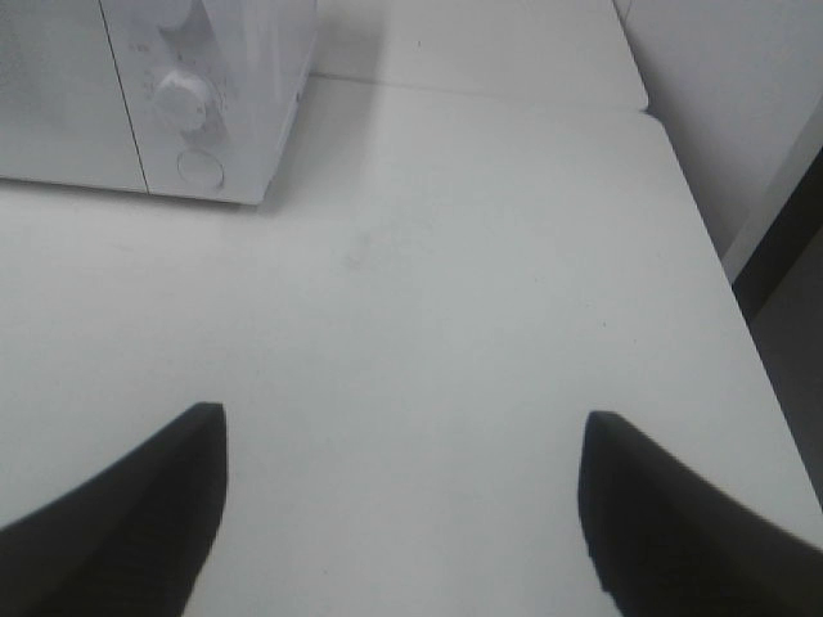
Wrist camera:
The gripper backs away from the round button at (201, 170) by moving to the right.
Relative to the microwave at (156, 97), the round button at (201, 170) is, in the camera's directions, 0.01 metres right, 0.04 metres down and 0.06 metres forward.
